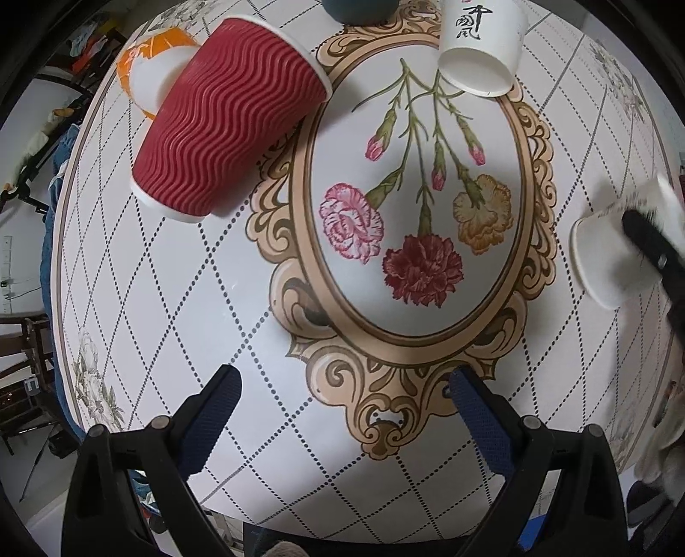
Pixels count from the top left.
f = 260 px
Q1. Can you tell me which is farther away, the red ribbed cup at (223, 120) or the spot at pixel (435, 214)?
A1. spot at pixel (435, 214)

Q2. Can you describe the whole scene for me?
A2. Several cups are on a round table with a white surface, a dotted diamond pattern and a flower design inside an ornate frame. A two-fingered gripper reaches in from the bottom, and part of another dark mechanism is by a white cup on the right. A cluttered room is visible past the table's edge.

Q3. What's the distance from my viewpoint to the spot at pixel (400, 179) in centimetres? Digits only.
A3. 16.4

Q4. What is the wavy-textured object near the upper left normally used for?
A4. Holding drinks

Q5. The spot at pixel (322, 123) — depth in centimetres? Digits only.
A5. 16.4

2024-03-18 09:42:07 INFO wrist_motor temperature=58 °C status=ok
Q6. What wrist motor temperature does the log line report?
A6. 58 °C

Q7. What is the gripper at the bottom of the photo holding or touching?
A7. The gripper at the bottom is open and isn't holding anything.

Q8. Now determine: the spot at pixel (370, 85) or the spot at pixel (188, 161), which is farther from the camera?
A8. spot at pixel (370, 85)

